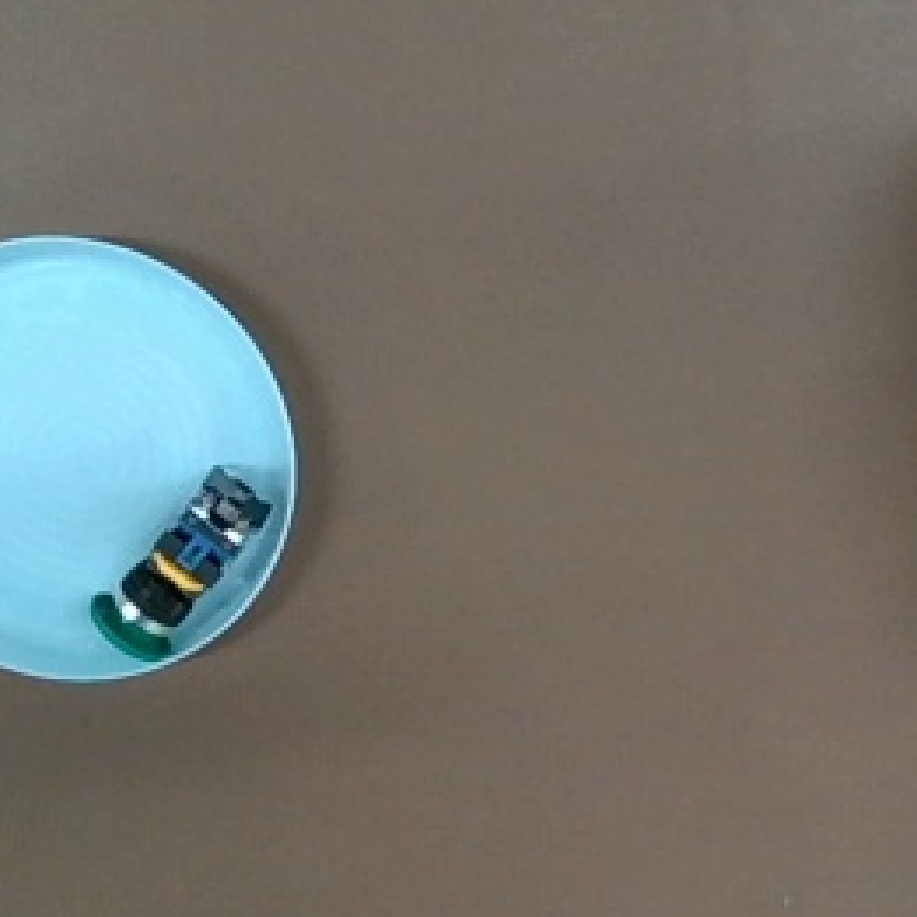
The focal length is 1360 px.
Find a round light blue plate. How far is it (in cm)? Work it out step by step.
Position in the image: (40, 404)
Edge pixels: (68, 239), (68, 677)
Apparent span = 677 − 239 = 438 px
Physical span ≈ 18.3 cm
Distance from the camera = focal length × physical span ÷ apparent span = 1360 × 18.3 ÷ 438 = 56.8 cm
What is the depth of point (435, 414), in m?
0.569
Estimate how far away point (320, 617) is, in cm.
58.6
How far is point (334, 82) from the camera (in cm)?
54.1
